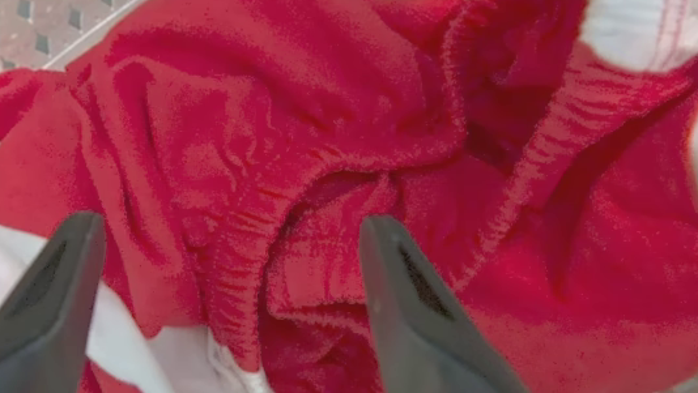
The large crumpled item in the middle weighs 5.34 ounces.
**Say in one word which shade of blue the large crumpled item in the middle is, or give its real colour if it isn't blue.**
Red

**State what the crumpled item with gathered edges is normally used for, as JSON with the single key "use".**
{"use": "being worn on the body"}

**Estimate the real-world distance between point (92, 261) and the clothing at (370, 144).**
About 9.0 centimeters

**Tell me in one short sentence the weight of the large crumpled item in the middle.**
It weighs 5.34 ounces.

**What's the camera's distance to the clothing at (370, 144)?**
About 16.4 centimeters

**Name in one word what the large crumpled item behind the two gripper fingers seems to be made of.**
Fabric

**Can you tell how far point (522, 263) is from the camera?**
About 16.9 centimeters

